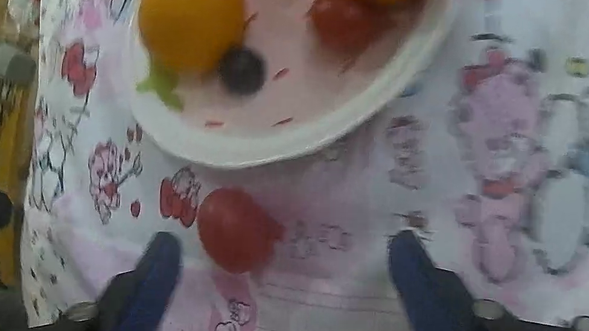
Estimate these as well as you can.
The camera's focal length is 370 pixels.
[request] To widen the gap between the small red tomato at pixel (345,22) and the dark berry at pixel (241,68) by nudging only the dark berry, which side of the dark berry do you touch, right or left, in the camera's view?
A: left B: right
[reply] B
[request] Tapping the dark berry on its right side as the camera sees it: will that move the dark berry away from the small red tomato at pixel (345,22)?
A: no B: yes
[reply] B
